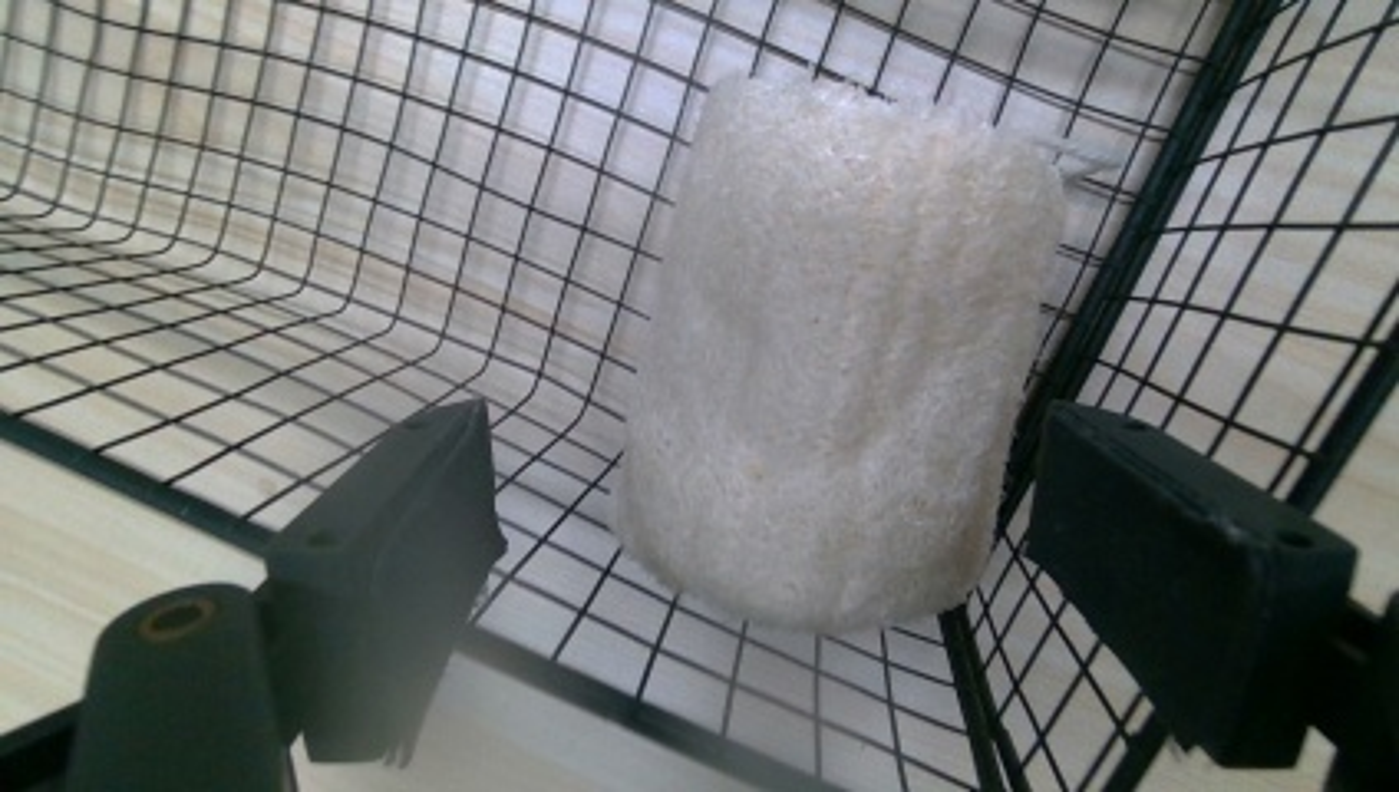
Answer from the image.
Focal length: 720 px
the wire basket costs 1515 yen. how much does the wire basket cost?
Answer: 1515 yen
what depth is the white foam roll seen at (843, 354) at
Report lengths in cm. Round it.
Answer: 10
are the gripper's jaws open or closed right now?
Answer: open
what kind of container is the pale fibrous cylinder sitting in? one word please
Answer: basket
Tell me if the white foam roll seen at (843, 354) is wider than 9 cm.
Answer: No
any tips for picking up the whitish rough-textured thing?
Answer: squeeze it gently around its sides and lift it clear of the wire mesh.
